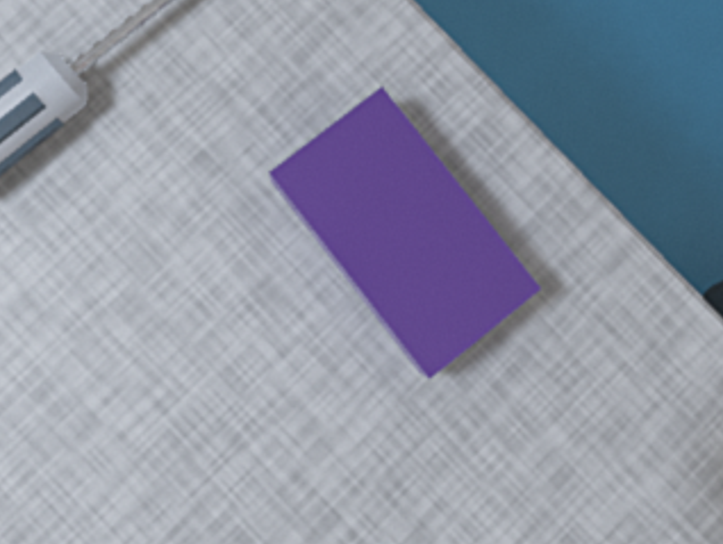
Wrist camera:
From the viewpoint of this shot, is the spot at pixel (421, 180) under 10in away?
Yep
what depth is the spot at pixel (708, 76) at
39.1in
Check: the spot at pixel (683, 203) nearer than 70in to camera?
Yep
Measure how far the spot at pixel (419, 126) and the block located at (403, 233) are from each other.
1.4in
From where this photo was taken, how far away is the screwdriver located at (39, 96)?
8.4in
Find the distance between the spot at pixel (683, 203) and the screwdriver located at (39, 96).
34.6in
